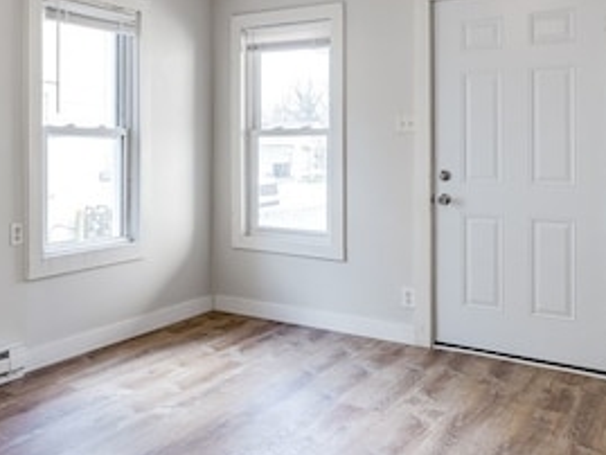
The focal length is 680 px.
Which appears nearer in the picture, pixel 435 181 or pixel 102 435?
pixel 102 435

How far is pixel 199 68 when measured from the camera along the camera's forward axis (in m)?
4.99

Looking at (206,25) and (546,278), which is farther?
(206,25)

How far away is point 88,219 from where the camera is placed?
4264 mm

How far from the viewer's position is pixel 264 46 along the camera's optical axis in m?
4.94

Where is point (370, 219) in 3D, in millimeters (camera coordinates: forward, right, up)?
(4664, 429, 72)

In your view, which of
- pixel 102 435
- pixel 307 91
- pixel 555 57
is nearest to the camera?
pixel 102 435

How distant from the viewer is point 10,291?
3.70 m

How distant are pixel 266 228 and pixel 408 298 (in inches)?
45.8

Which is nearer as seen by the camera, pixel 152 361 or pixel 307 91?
pixel 152 361

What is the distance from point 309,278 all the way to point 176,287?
3.15 feet

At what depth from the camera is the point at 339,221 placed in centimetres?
476

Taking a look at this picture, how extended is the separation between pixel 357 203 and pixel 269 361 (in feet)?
4.03

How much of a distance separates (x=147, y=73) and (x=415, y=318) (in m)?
2.38

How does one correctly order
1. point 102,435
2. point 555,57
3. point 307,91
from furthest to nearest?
point 307,91 > point 555,57 > point 102,435

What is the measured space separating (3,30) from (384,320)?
9.75 feet

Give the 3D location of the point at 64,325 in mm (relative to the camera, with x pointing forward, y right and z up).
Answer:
(4068, -1440, -577)

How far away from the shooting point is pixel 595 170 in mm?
3939

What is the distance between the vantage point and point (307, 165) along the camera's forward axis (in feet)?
16.1

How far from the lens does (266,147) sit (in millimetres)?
5049

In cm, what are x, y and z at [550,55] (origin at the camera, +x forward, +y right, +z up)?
(397, 139, 100)

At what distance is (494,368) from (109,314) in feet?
7.67

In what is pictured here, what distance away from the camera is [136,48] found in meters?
4.40
